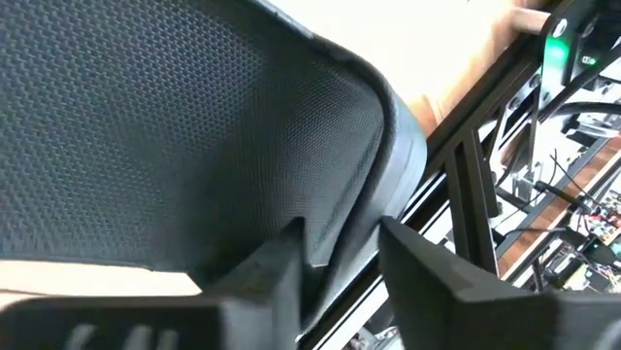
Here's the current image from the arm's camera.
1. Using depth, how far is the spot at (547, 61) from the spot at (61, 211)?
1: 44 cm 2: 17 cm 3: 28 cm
3
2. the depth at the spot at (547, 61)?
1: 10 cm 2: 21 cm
2
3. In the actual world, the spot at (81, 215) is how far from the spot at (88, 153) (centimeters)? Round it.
2 cm.
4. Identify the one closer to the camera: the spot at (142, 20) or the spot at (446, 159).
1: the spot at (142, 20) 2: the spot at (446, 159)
1
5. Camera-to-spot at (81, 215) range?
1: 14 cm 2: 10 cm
2
